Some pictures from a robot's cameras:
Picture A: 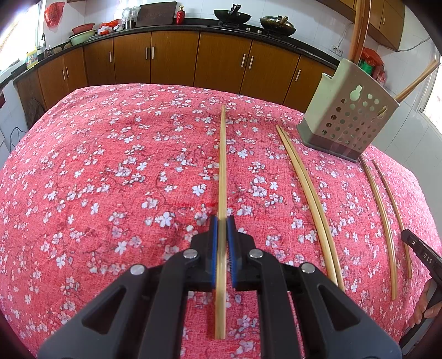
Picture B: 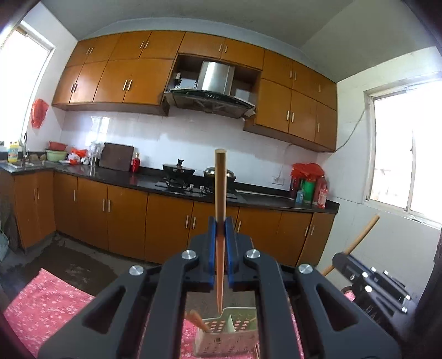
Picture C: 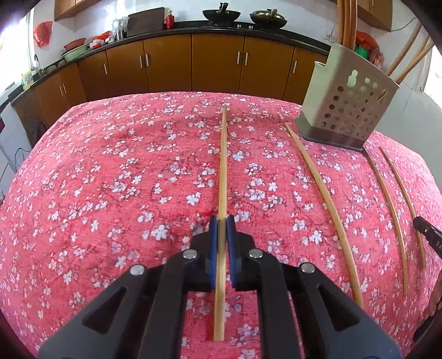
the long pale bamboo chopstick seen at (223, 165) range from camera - 0.164 metres
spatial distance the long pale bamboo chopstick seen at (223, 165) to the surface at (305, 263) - 0.118 metres
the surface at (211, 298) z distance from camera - 0.093 metres
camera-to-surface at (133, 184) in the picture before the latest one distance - 1.264 metres
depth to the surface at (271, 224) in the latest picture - 0.131 metres
